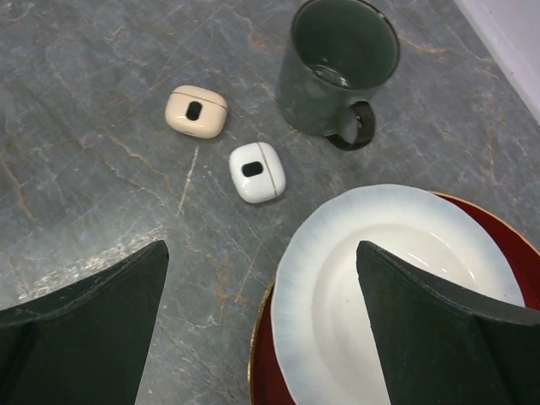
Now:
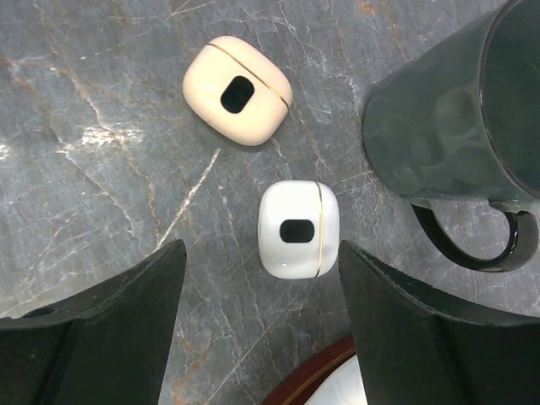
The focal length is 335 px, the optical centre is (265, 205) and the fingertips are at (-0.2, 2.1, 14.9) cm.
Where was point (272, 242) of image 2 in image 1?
[240, 181]
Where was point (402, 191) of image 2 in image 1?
[318, 133]
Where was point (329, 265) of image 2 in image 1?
[282, 186]
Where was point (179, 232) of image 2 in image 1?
[189, 197]
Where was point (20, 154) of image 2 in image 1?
[95, 181]
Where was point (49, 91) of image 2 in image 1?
[101, 147]
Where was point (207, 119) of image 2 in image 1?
[183, 130]
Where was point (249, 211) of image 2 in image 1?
[226, 175]
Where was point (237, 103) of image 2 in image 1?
[196, 115]
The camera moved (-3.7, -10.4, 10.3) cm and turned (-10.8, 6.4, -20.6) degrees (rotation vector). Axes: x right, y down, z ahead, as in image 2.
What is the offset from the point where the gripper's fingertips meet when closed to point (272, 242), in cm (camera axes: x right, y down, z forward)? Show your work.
Same point in image 1: (240, 181)
Lens distortion: small
With the camera's turn undone = (240, 181) rotated by (10.8, -6.4, 20.6) degrees = (223, 102)
Parallax in y = 102 − 242 = -140 px
Pixels from centre = 102 − 205 = -103 px
Depth = (focal length × move down − pixels from centre × move ahead) / parallax = (335 × (-10.4) − (-103) × 10.3) / (-140) = (-3484 − (-1060.9)) / (-140) = -2423.1 / (-140) = 17.3 cm
Right of the camera = (x − centre x) × depth / focal length = (272 − 265) × 17.3 / 335 = 0.4 cm
Down from the camera = (y − centre y) × depth / focal length = (242 − 205) × 17.3 / 335 = 1.9 cm
From the fingertips = (right, down, depth) − fingertips = (0.4, 1.9, 17.3) − (-0.2, 2.1, 14.9) = (0.6, -0.2, 2.4) cm
If I closed now, would that point be between the fingertips? no
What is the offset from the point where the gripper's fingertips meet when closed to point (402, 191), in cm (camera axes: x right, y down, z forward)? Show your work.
Same point in image 1: (318, 133)
Lens distortion: small
With the camera's turn undone = (318, 133) rotated by (10.8, -6.4, 20.6) degrees = (317, 84)
Parallax in y = 84 − 191 = -107 px
Pixels from centre = 84 − 205 = -121 px
Depth = (focal length × move down − pixels from centre × move ahead) / parallax = (335 × (-10.4) − (-121) × 10.3) / (-107) = (-3484 − (-1246.3)) / (-107) = -2237.7 / (-107) = 20.9 cm
Right of the camera = (x − centre x) × depth / focal length = (402 − 265) × 20.9 / 335 = 8.5 cm
Down from the camera = (y − centre y) × depth / focal length = (191 − 205) × 20.9 / 335 = -0.9 cm
From the fingertips = (right, down, depth) − fingertips = (8.5, -0.9, 20.9) − (-0.2, 2.1, 14.9) = (8.7, -3.0, 6.0) cm
If I closed now, would that point be between the fingertips? no
